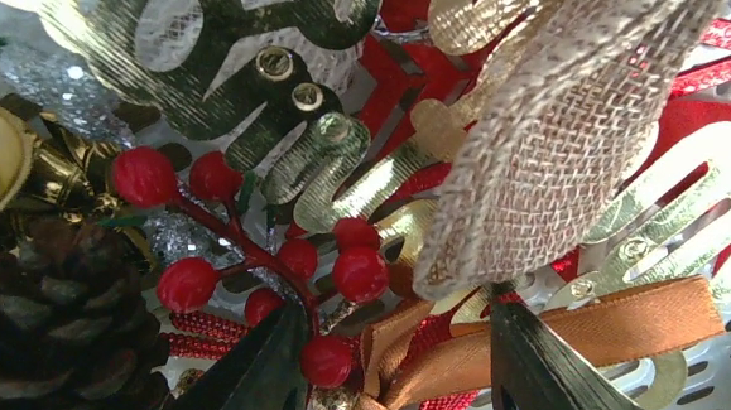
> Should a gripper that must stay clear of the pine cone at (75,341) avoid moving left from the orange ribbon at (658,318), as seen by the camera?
yes
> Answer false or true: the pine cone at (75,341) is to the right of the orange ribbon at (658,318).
false
